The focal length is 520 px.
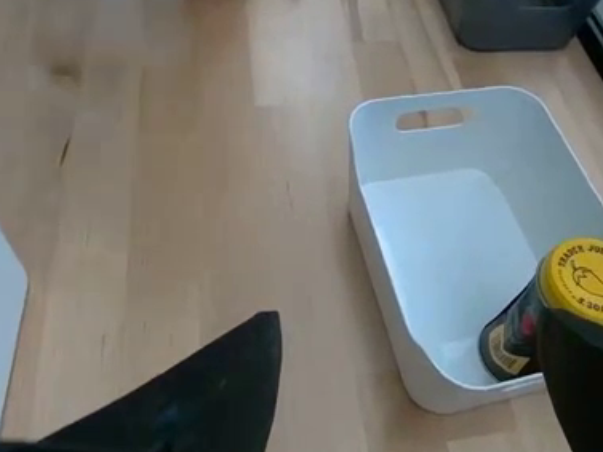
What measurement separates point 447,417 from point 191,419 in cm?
27.7

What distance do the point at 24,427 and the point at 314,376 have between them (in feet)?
0.537

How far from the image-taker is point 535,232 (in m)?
0.365

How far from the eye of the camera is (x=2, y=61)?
0.466 metres

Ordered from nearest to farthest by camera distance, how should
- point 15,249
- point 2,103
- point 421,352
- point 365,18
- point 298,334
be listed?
point 421,352, point 298,334, point 15,249, point 2,103, point 365,18

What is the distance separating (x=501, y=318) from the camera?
11.65 inches

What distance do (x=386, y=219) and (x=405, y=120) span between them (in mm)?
72

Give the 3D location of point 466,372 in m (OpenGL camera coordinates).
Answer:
(0.104, -0.093, -0.315)

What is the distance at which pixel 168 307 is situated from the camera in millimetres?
342

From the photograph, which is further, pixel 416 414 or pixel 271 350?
pixel 416 414

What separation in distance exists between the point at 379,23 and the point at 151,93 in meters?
0.230

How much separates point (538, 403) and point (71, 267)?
12.39 inches

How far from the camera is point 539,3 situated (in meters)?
0.467

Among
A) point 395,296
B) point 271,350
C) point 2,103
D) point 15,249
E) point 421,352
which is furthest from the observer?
point 2,103

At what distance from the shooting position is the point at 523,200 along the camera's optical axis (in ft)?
1.231

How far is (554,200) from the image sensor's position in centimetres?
33.9

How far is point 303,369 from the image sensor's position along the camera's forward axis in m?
0.320

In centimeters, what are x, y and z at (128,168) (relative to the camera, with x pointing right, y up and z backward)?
(-12.7, 4.2, -40.5)

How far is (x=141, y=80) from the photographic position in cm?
45.8

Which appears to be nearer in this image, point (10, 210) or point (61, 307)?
point (61, 307)

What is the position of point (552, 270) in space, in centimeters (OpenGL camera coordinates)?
(11.9, -2.1, -23.5)

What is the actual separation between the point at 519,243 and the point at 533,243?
1.0cm
